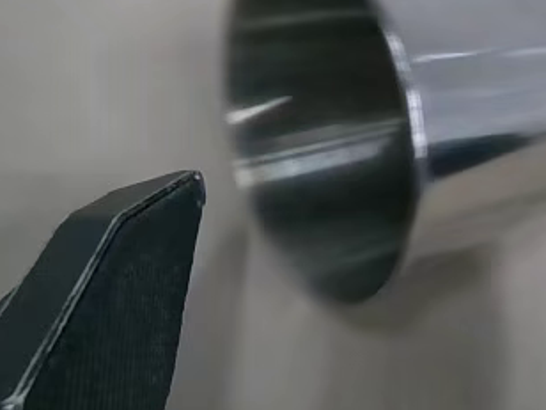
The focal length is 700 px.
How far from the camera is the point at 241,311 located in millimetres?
127

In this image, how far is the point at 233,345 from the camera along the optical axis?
0.123m

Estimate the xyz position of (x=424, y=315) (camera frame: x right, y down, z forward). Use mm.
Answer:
(28, 20, 131)

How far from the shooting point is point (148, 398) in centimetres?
8.4

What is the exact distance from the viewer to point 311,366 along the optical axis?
0.405ft

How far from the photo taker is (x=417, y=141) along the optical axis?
96mm

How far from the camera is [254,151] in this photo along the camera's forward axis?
0.141 m

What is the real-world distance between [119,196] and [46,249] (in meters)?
0.015

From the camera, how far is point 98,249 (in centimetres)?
7.3

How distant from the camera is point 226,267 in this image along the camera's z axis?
13.0 cm

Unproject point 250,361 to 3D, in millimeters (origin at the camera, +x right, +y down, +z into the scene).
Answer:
(-3, 26, 122)

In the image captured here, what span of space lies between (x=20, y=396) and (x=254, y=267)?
0.071m

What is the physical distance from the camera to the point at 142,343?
0.267ft

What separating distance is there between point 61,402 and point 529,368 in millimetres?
90

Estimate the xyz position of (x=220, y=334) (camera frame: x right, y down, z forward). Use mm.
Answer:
(-8, 22, 124)
